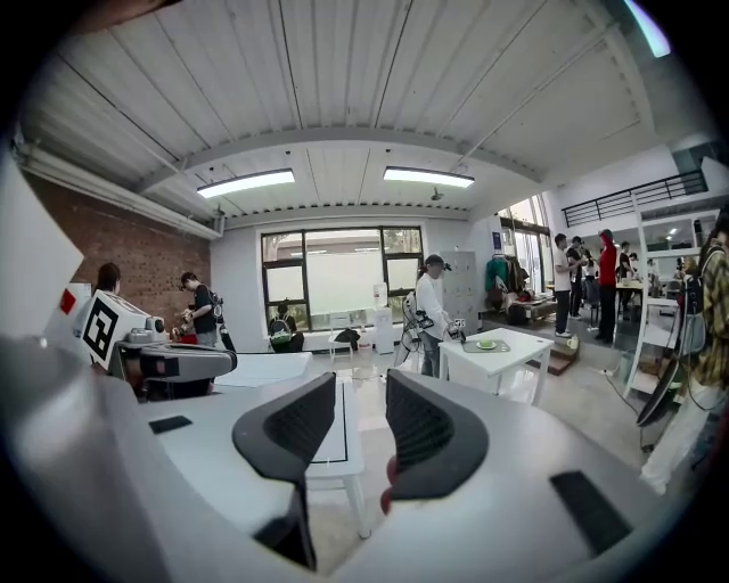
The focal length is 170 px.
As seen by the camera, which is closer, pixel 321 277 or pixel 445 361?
pixel 445 361

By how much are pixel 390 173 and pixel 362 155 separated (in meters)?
0.516

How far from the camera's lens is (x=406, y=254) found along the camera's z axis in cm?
390.6

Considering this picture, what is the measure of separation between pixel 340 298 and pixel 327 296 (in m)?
0.276

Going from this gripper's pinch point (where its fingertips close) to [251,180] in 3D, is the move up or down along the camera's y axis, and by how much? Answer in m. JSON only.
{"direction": "up", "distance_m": 1.254}

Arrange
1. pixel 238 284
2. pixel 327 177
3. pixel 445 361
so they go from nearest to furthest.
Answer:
pixel 445 361
pixel 327 177
pixel 238 284

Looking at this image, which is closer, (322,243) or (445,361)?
(445,361)

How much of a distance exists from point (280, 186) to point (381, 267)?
8.278ft

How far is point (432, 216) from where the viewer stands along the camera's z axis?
3574mm

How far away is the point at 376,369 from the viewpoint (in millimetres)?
2519

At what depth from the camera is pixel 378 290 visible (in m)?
3.122

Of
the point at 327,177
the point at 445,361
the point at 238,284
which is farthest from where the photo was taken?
the point at 238,284

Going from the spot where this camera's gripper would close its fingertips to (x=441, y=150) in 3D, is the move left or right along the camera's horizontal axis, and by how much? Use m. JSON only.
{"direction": "right", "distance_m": 0.859}

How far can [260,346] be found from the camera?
3.260m

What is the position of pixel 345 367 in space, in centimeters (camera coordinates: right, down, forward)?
(-30.2, 126.9, 267.1)

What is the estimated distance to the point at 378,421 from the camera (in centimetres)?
142.1

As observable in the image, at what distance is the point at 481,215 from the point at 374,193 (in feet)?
8.335

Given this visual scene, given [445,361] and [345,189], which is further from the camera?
[345,189]

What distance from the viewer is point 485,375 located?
849 millimetres

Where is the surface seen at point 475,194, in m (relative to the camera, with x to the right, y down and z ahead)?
(2.246, -1.933, 2.858)

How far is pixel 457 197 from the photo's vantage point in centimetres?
306.2

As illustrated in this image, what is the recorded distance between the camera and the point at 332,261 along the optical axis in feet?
12.095

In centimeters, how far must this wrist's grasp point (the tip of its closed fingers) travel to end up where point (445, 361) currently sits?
155.1

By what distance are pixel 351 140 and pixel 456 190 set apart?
7.817 ft

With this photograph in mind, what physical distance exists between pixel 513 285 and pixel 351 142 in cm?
449.6

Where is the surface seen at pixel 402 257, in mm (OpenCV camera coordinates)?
(894, -742, 3904)

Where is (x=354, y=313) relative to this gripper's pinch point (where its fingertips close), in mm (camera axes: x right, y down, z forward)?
(-197, 471, 3628)
